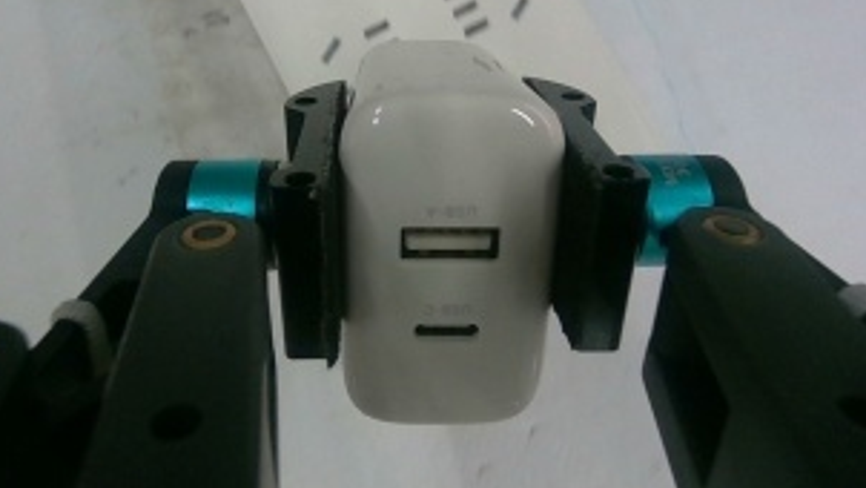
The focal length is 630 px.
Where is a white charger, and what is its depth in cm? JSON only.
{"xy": [454, 142], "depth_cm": 8.8}
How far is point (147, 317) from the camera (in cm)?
6.2
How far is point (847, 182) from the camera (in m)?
0.20
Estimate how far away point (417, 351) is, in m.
0.10
